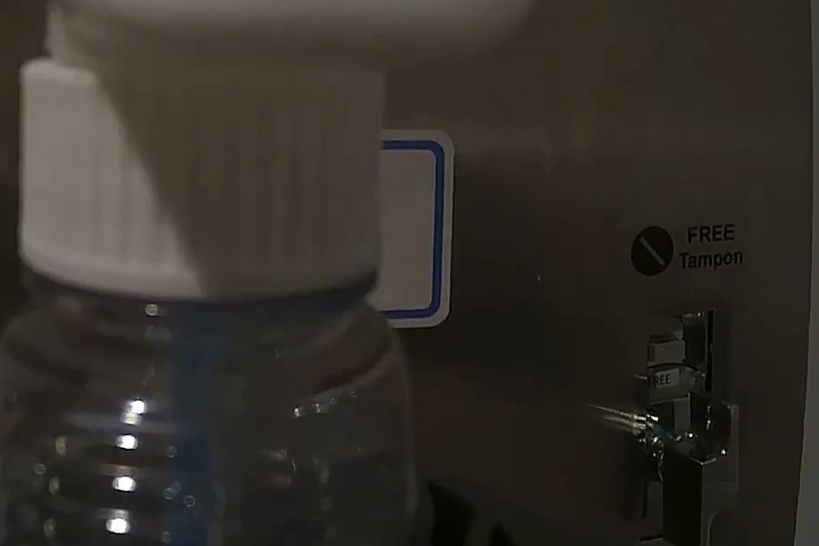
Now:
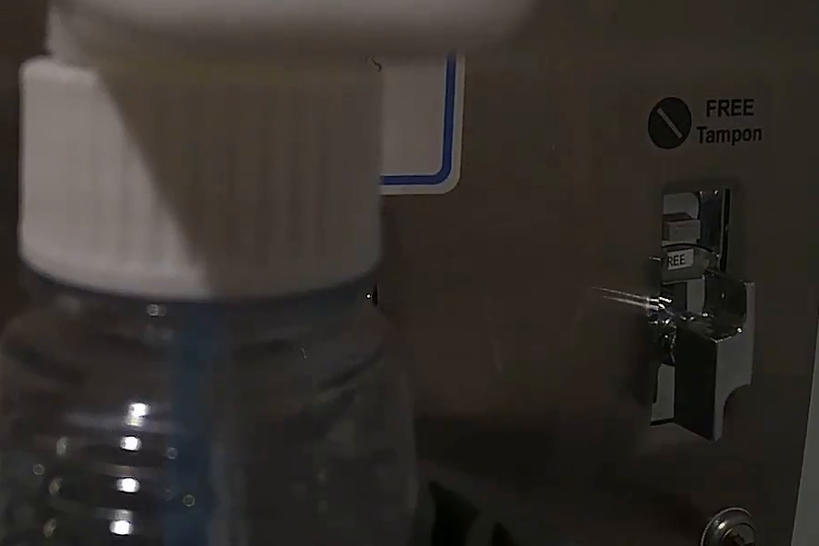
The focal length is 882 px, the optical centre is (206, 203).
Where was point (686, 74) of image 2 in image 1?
[668, 202]
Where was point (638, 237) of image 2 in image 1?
[625, 359]
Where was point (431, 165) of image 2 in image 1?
[421, 297]
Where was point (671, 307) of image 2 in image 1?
[658, 425]
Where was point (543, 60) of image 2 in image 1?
[527, 195]
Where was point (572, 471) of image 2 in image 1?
out of view
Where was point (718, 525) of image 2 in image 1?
out of view
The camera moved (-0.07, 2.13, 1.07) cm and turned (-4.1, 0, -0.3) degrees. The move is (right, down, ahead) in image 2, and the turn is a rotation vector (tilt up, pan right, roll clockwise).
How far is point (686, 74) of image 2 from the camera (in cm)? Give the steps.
Same point in image 1: (668, 202)
Lens distortion: too large to triangulate
Estimated depth ≈ 26.6 cm
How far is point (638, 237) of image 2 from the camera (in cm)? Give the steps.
Same point in image 1: (625, 359)
Lens distortion: too large to triangulate
Estimated depth ≈ 27.2 cm
